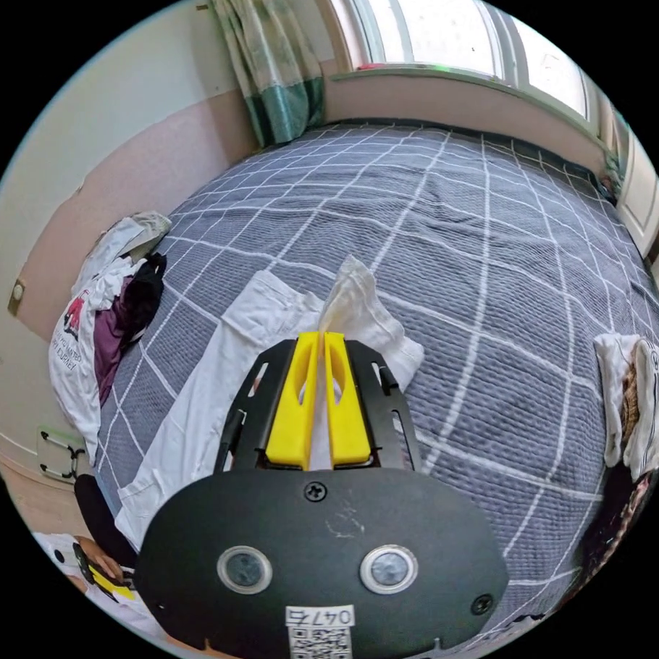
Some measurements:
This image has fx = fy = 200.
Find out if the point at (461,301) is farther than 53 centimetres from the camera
No
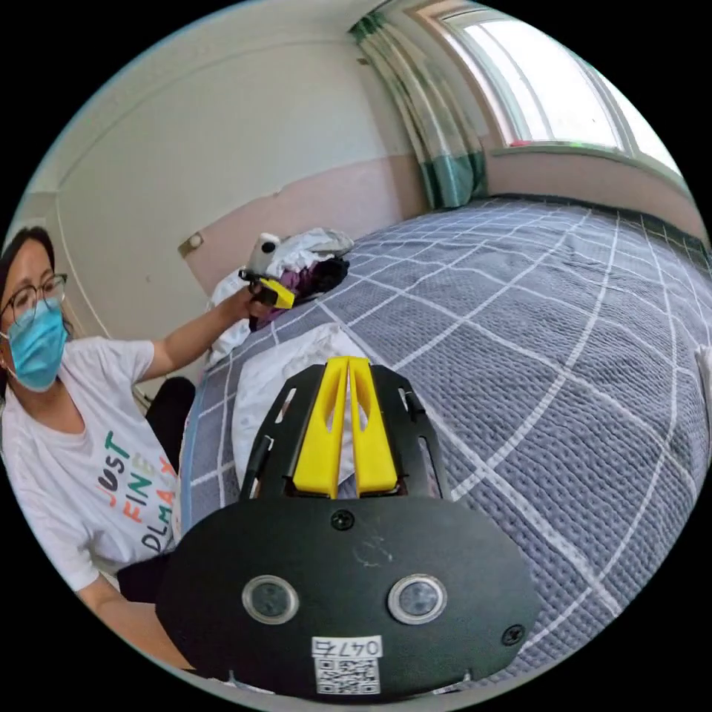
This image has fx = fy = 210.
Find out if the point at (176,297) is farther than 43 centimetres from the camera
Yes
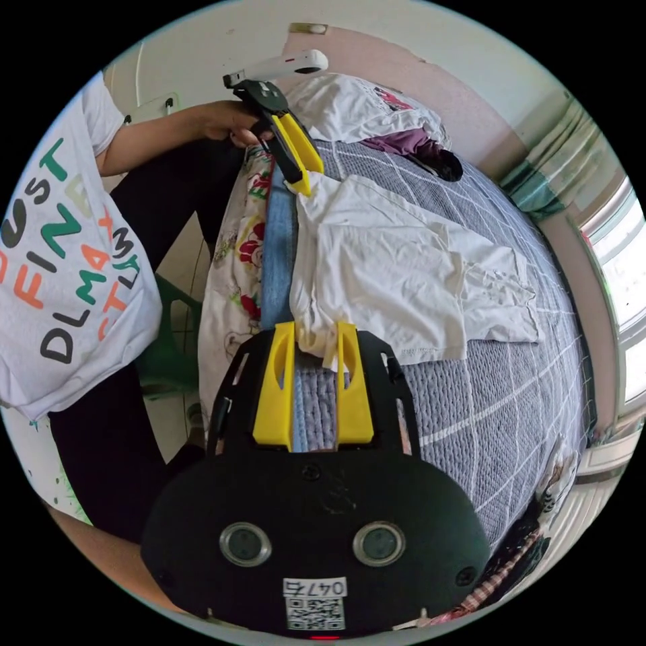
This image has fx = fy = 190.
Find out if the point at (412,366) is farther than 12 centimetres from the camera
Yes
